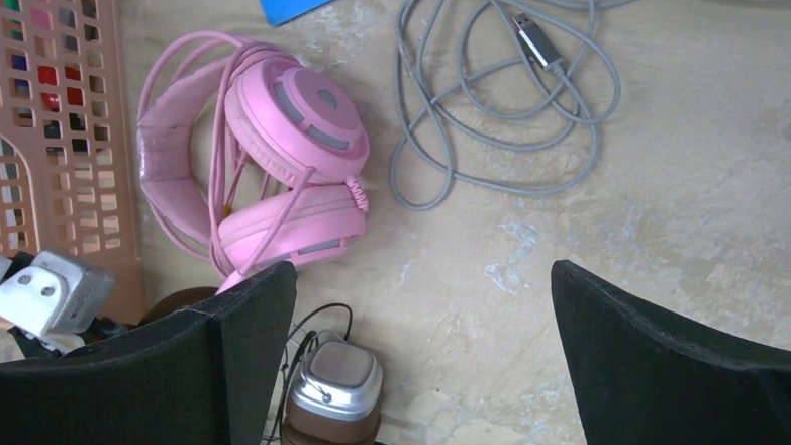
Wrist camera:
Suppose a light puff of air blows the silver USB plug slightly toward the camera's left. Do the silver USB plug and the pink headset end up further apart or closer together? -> Closer together
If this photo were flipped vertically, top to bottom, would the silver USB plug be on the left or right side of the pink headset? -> Right
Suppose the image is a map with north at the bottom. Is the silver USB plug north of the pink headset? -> No
